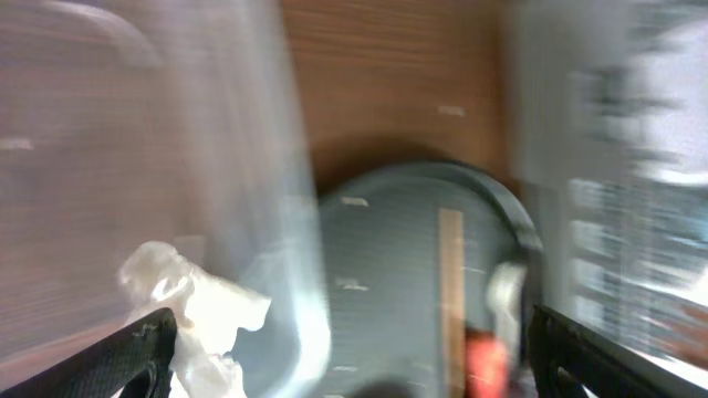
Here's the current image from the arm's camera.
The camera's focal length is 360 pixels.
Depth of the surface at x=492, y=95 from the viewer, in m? 0.341
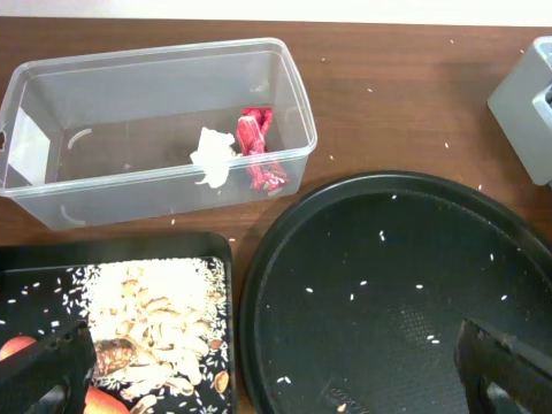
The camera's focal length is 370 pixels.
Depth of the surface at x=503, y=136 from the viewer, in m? 0.524
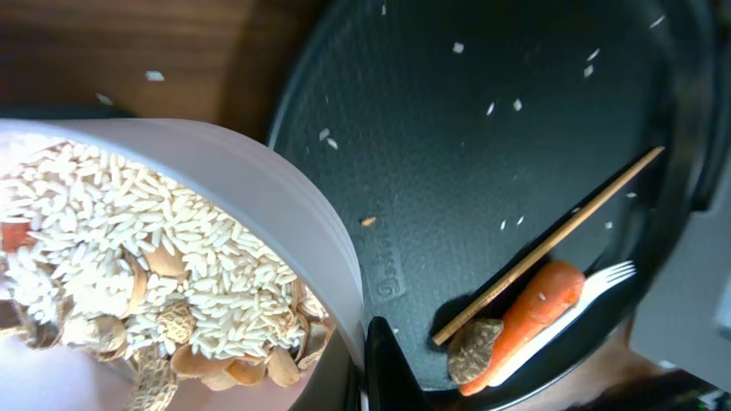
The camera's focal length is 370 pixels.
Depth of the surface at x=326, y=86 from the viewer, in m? 0.193
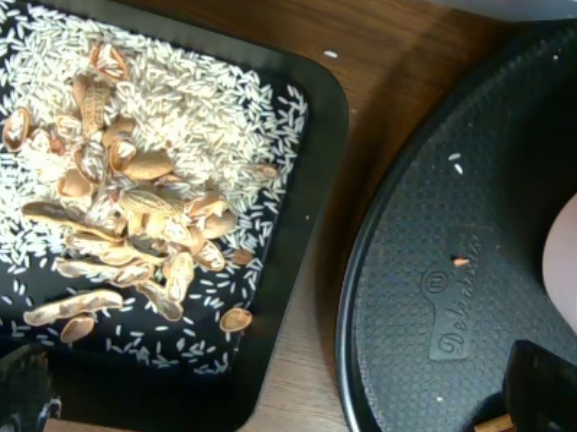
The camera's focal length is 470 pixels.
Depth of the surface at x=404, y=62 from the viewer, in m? 0.235
